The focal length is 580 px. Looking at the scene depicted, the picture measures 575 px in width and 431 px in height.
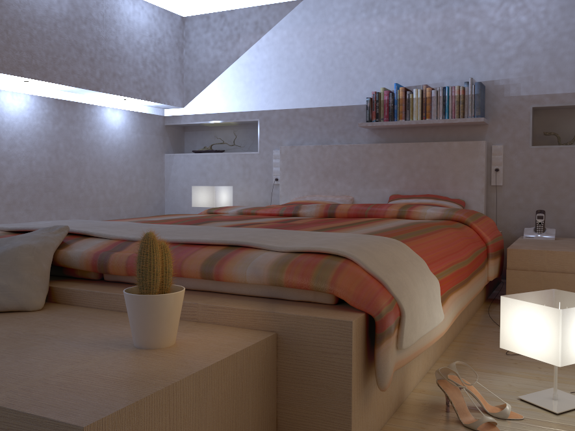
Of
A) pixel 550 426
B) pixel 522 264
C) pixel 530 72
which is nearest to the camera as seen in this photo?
pixel 550 426

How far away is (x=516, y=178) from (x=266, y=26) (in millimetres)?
2409

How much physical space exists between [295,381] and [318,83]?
3552 mm

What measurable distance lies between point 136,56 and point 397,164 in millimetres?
2309

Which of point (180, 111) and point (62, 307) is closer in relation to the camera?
point (62, 307)

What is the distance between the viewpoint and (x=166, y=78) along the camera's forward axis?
5.10 m

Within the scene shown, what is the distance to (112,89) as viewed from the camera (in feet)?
14.9

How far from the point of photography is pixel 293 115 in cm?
481

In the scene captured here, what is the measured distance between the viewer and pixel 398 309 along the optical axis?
1.55 meters

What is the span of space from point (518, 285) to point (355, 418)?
6.78ft

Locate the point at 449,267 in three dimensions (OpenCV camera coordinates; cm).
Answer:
(63, 20, 221)

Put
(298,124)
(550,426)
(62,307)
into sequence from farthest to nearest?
(298,124) → (62,307) → (550,426)

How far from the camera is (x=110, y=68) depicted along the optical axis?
4.51 meters

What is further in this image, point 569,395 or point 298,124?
point 298,124

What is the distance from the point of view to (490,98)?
4.08 metres

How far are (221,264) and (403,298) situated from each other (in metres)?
0.53

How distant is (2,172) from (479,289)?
10.4ft

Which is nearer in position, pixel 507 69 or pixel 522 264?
pixel 522 264

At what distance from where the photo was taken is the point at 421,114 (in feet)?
13.6

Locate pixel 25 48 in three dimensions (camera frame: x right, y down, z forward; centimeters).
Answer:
(-173, -110, 383)

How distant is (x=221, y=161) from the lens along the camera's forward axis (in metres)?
5.16

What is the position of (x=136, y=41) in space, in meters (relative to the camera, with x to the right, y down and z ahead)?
(-1.24, -1.43, 4.74)

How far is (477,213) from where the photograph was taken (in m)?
3.29
